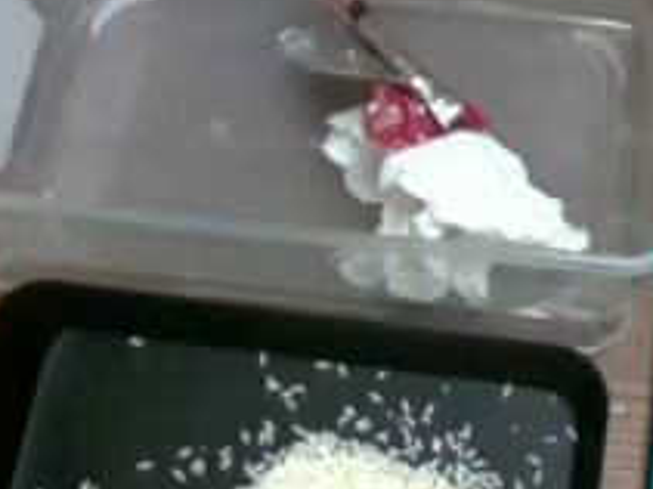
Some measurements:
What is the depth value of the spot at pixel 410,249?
0.37 metres.
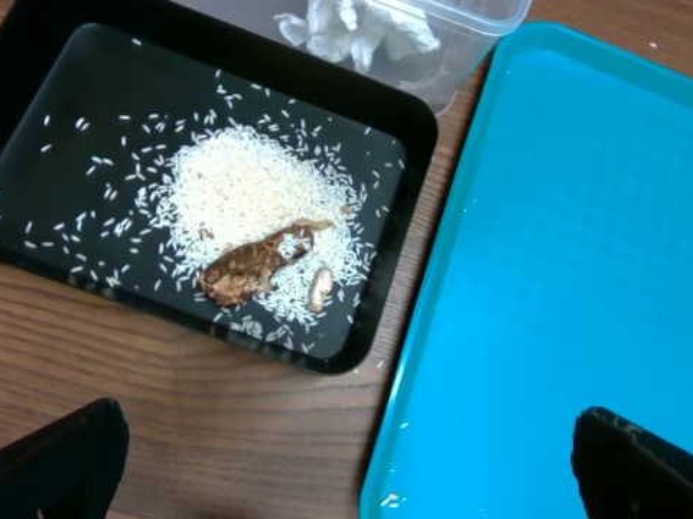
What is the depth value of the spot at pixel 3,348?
0.27 metres.
